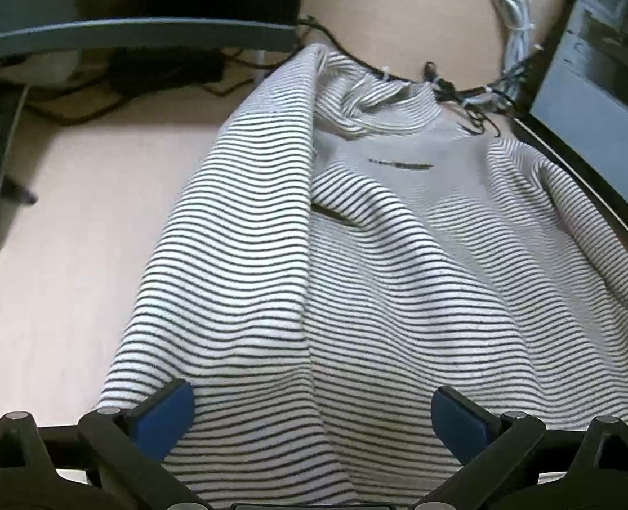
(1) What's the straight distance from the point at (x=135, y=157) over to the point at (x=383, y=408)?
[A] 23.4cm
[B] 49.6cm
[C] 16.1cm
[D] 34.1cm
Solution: A
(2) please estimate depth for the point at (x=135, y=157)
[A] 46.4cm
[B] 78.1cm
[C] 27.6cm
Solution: C
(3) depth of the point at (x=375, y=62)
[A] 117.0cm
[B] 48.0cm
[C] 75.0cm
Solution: B
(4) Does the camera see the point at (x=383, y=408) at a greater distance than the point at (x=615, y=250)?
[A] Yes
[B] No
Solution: B
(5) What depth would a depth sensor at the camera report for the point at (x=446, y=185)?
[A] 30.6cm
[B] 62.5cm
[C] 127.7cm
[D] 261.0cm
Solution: A
